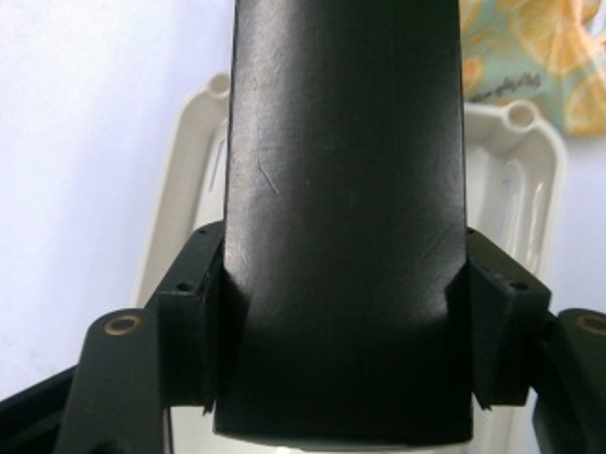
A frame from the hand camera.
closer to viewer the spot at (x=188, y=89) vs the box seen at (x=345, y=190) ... the box seen at (x=345, y=190)
